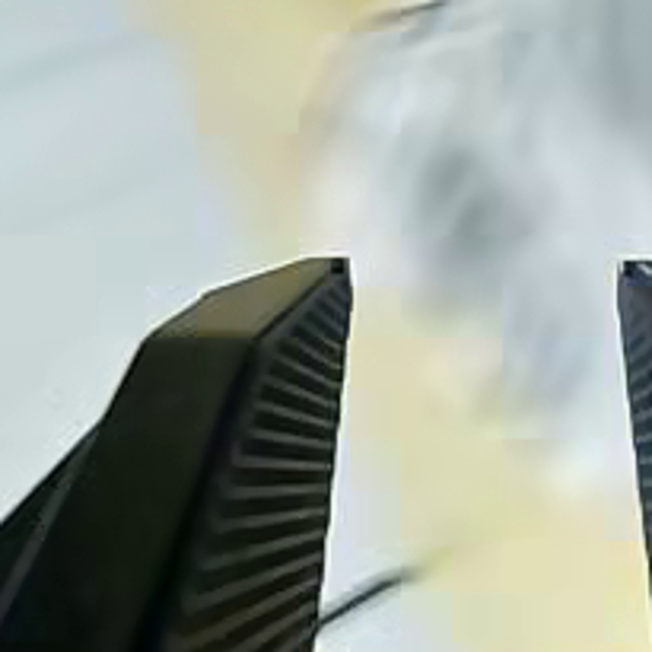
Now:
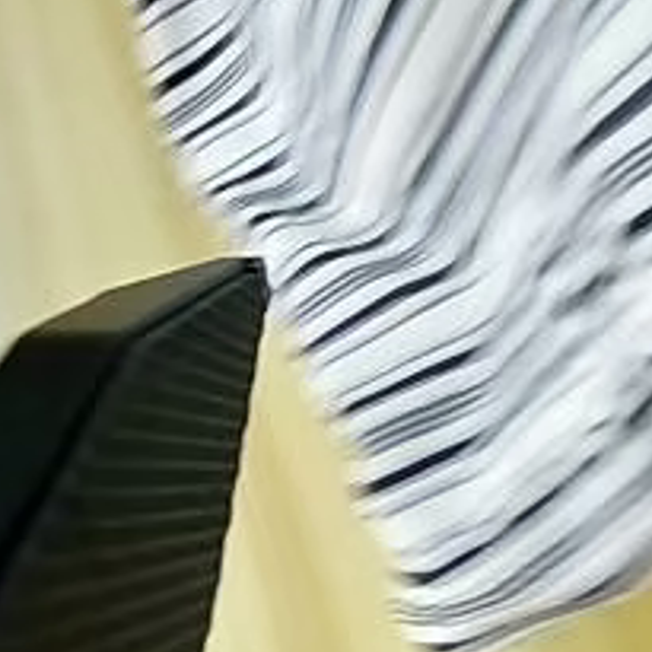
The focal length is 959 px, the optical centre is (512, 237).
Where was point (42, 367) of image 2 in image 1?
on the gripper
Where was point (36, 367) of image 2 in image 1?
on the gripper
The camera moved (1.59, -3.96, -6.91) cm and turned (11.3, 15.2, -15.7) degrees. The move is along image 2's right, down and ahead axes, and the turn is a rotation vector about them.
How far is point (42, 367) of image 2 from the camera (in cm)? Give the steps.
Same point in image 1: it moves with the camera, so can't triangulate
Estimated depth ~ 7.0 cm
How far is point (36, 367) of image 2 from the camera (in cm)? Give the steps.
Same point in image 1: it moves with the camera, so can't triangulate
Estimated depth ~ 7.0 cm
